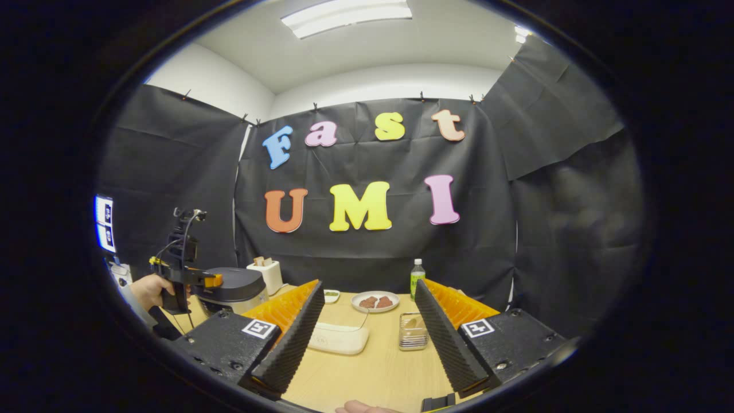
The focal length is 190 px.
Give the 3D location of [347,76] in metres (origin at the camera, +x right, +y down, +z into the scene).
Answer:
(-0.237, -1.825, 1.619)

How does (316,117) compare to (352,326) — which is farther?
(316,117)

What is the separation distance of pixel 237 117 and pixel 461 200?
5.797 feet

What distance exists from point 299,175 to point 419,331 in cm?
112.5

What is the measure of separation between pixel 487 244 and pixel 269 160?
5.048 ft

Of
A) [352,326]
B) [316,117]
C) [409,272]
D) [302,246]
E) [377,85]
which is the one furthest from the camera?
[377,85]

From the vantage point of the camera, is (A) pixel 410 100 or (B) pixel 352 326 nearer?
(B) pixel 352 326

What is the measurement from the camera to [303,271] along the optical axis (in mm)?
999

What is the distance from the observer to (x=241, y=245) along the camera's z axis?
3.430ft

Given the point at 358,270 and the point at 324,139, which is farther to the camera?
the point at 324,139

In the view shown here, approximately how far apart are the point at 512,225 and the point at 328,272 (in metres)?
1.109

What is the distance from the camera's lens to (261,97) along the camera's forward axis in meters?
1.672

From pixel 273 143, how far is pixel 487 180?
4.815 ft

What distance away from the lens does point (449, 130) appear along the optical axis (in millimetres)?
975

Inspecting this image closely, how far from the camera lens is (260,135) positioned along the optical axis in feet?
3.910

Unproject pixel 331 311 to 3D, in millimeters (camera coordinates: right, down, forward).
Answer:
(-136, 443, 601)

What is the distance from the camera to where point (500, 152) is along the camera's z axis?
0.847 metres

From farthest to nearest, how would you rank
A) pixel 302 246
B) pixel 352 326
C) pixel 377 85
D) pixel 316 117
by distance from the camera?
pixel 377 85 > pixel 316 117 > pixel 302 246 > pixel 352 326

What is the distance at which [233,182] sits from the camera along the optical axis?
1068 millimetres

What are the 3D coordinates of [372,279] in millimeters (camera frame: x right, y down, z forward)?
(31, 437, 954)

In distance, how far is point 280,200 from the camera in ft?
3.599

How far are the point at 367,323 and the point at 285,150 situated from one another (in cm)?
125.9

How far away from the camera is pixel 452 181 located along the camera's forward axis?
0.931 metres
